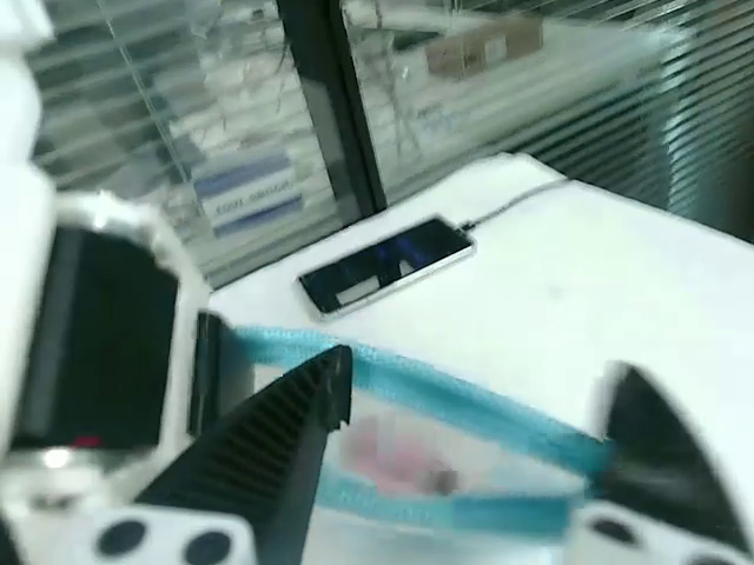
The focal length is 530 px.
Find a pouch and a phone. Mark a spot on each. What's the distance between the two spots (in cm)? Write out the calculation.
Pouch: at (471, 459), depth: about 33.6 cm
Phone: at (389, 264), depth: about 50.9 cm
Offset in the image plane: about 14.0 cm
Depth offset = 50.9 - 33.6 = 17.3 cm
Straight-line distance = sqrt(offset in the image plane^2 + depth offset^2) = sqrt(14.0^2 + 17.3^2) = 22.3 cm
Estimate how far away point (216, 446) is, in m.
0.096
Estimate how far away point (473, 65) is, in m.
0.610
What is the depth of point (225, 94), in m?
0.511
